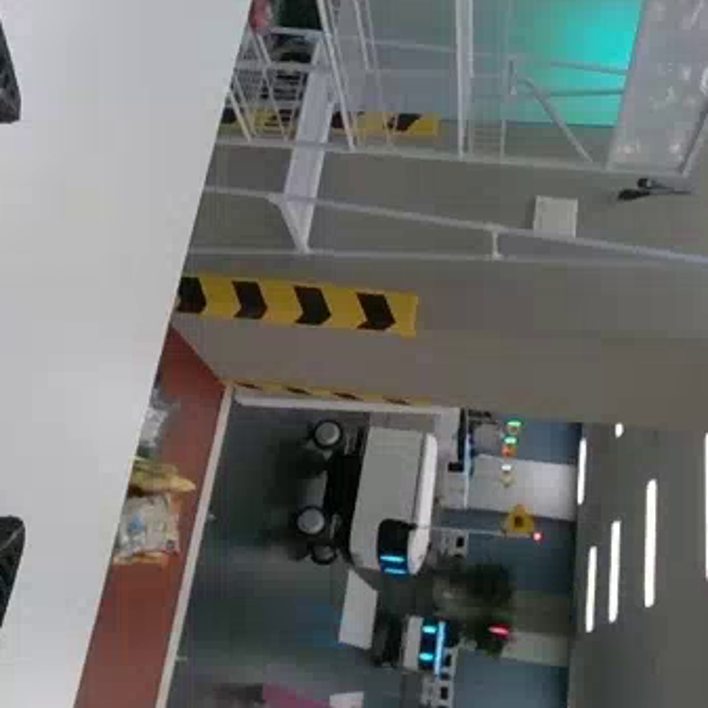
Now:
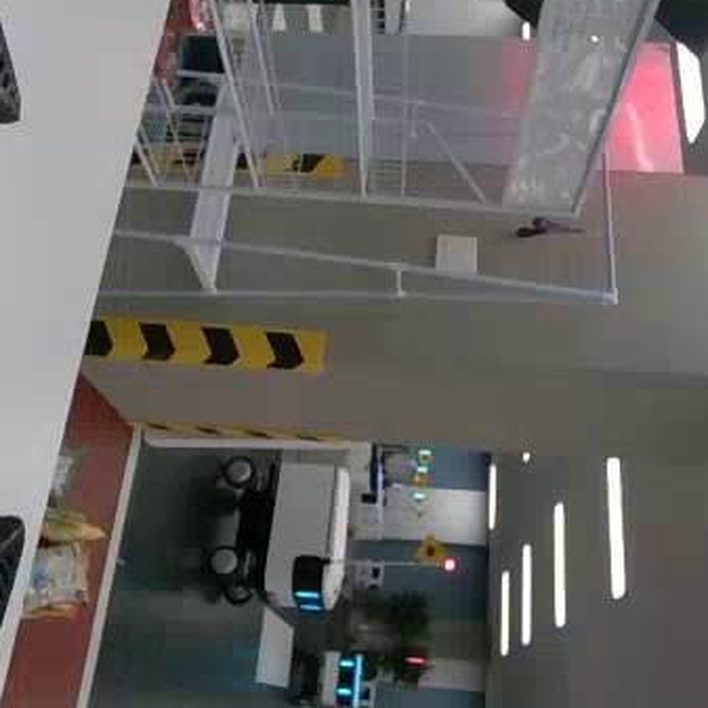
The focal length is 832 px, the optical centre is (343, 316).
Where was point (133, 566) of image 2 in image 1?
[222, 520]
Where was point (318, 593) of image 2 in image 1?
[403, 558]
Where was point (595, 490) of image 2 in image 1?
[692, 467]
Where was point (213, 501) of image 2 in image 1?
[301, 461]
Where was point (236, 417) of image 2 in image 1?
[325, 377]
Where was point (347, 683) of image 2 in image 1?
[429, 649]
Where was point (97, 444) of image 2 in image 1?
[189, 400]
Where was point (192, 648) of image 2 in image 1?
[278, 604]
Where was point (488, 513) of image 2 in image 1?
[577, 487]
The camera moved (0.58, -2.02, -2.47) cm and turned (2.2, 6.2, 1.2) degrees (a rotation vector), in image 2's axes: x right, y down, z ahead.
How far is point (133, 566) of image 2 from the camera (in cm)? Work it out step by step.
In image 1: (222, 520)
Lens distortion: small
Corrected for the turn = (222, 520) rotated by (-2.2, -6.2, -1.2) degrees = (131, 563)
Disparity in y = 563 − 566 = -3 px, too small to triangulate
Estimated depth ≈ 333.0 cm
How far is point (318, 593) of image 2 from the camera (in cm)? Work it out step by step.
In image 1: (403, 558)
Lens distortion: small
Corrected for the turn = (403, 558) rotated by (-2.2, -6.2, -1.2) degrees = (318, 592)
Disparity in y = 592 − 593 = -1 px, too small to triangulate
Estimated depth ≈ 444.1 cm
